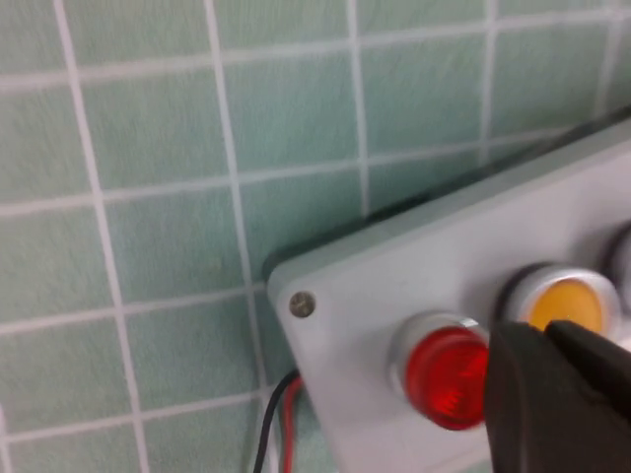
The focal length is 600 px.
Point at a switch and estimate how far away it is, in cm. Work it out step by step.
Position in the image: (449, 374)
Edge pixels: (434, 423), (442, 313)
Apparent size = √((442 − 434)² + (423 − 313)²) = 110 px
Actual size ≈ 2.8 cm
Distance from the camera = focal length × actual size / apparent size = 600 × 2.8 / 110 = 15.3 cm
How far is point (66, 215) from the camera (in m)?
0.21
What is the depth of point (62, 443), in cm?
21.9
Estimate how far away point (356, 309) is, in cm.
16.0
